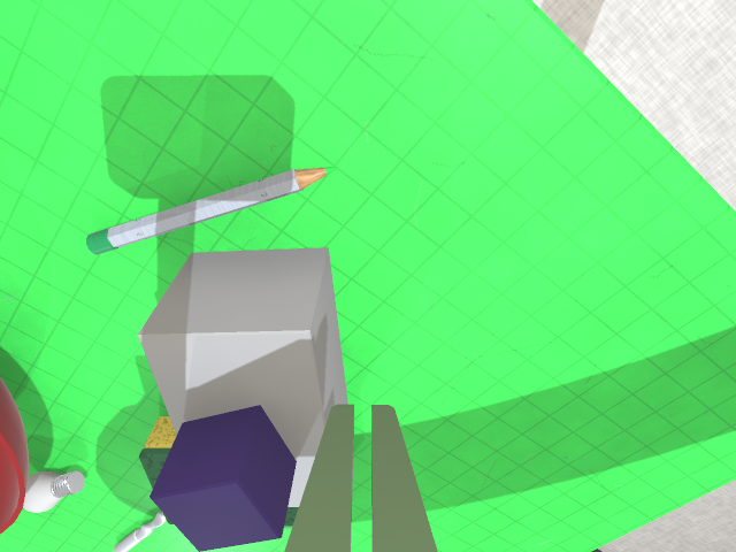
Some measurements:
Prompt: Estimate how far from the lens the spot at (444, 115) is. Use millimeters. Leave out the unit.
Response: 212

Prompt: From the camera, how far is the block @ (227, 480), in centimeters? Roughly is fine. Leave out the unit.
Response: 19

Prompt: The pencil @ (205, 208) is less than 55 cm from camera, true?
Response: yes

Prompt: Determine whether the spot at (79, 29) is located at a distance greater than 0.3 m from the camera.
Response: no

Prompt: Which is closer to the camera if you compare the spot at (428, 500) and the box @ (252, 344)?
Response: box @ (252, 344)

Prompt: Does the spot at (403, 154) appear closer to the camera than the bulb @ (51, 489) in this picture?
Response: yes

